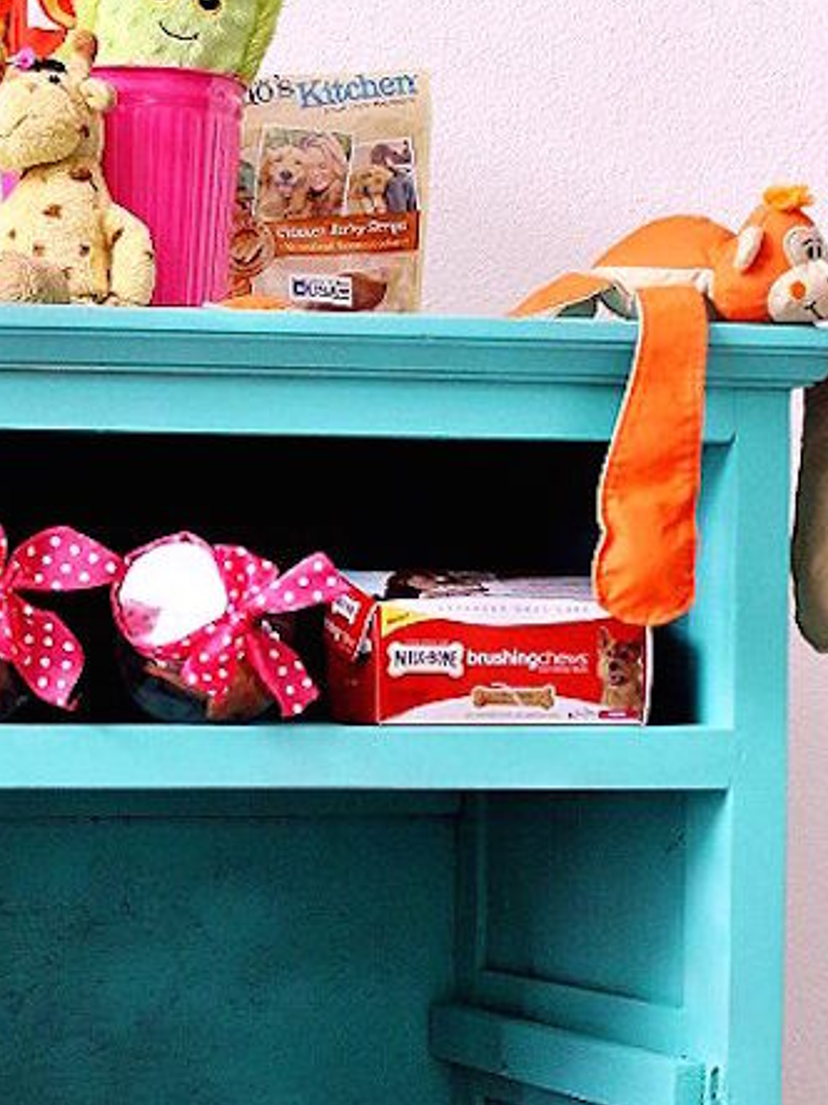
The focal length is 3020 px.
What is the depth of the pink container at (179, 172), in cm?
202.7
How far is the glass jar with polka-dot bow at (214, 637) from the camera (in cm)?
188.1
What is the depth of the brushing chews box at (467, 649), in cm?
193.6
